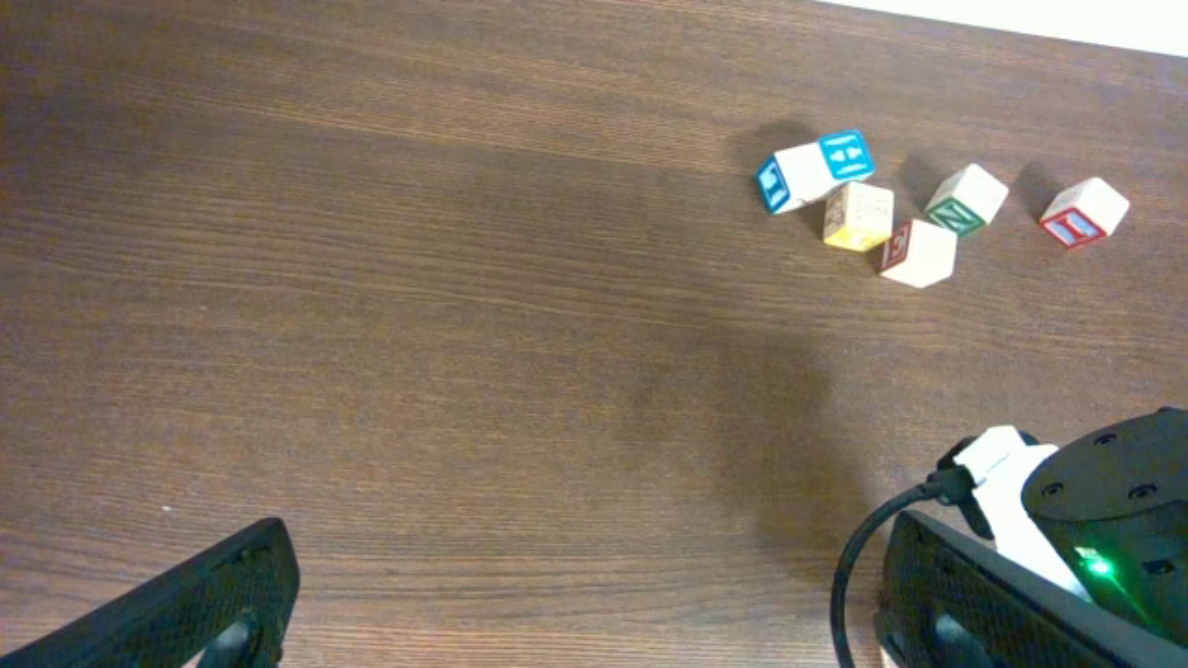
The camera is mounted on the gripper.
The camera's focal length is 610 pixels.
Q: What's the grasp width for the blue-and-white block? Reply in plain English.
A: The width across the blue-and-white block works out to 34 millimetres.
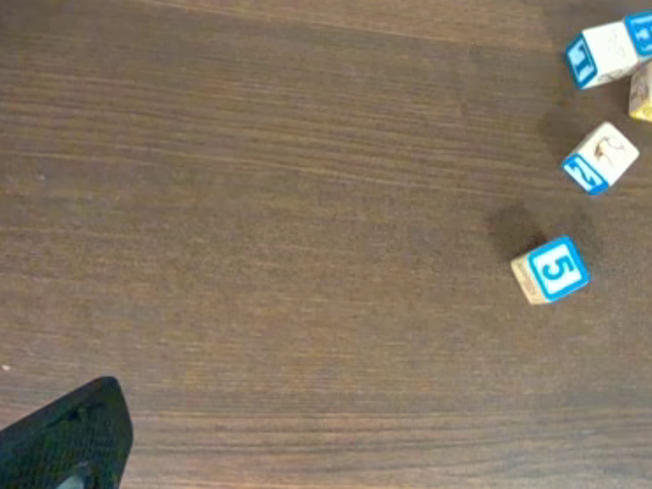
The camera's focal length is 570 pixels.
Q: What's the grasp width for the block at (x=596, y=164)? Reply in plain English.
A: The width across the block at (x=596, y=164) works out to 40 millimetres.
